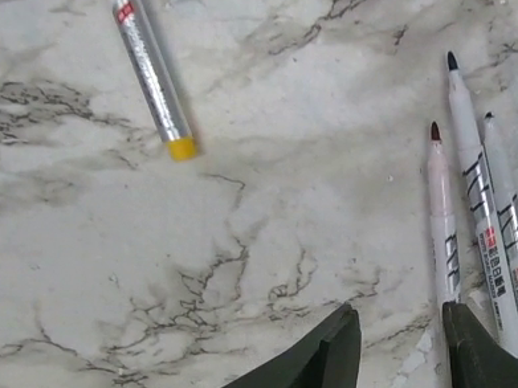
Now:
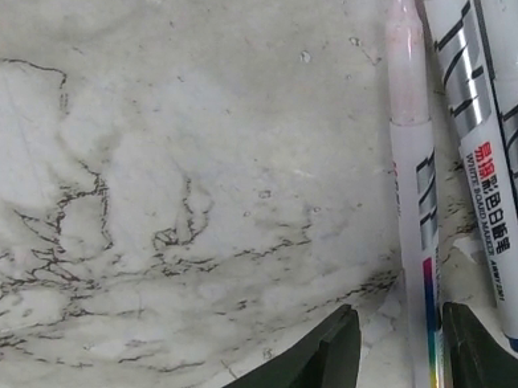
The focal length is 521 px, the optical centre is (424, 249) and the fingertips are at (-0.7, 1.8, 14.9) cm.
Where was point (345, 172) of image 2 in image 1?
[404, 247]
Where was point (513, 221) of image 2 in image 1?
[507, 275]
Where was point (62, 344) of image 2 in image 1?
[175, 380]
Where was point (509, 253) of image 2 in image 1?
[505, 296]
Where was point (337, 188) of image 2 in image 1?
[398, 257]
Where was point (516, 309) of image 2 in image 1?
[510, 336]
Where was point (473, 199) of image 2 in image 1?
[483, 261]
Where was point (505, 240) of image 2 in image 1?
[502, 287]
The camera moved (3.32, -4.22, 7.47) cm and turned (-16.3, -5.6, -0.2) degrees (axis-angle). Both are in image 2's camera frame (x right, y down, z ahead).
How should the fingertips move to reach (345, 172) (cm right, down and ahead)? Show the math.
In image 1: (404, 247)
Lens distortion: small
With the camera's turn undone = (404, 247) rotated by (16.3, 5.6, 0.2) degrees = (456, 94)
Shift in x = 456 - 345 = 111 px
Pixels from centre = 456 - 424 = 32 px
Depth = (focal length * move right - pixels from centre * move ahead) / shift = (521 * 3.32 - 32 * 7.47) / 111 = (1729.72 - 239.04) / 111 = 1490.68 / 111 = 13.4 cm
Right of the camera = (x - centre x) * depth / focal length = (345 - 424) * 13.4 / 521 = -2.0 cm
Down from the camera = (y - centre y) * depth / focal length = (172 - 249) * 13.4 / 521 = -2.0 cm
Offset = (right, down, depth) - fingertips = (-2.0, -2.0, 13.4) - (-0.7, 1.8, 14.9) = (-1.3, -3.8, -1.5) cm
Between the fingers? no
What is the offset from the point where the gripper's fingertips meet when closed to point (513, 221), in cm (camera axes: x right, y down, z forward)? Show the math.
In image 1: (507, 275)
Lens distortion: small
With the camera's turn undone = (507, 275) rotated by (16.3, 5.6, 0.2) degrees = (564, 124)
Shift in y = 124 - 221 = -97 px
Pixels from centre = 124 - 249 = -125 px
Depth = (focal length * move down - pixels from centre * move ahead) / shift = (521 * (-4.22) - (-125) * 7.47) / (-97) = (-2198.62 - (-933.75)) / (-97) = -1264.87 / (-97) = 13.0 cm
Right of the camera = (x - centre x) * depth / focal length = (513 - 424) * 13.0 / 521 = 2.2 cm
Down from the camera = (y - centre y) * depth / focal length = (221 - 249) * 13.0 / 521 = -0.7 cm
Offset = (right, down, depth) - fingertips = (2.2, -0.7, 13.0) - (-0.7, 1.8, 14.9) = (2.9, -2.5, -1.9) cm
Between the fingers? no
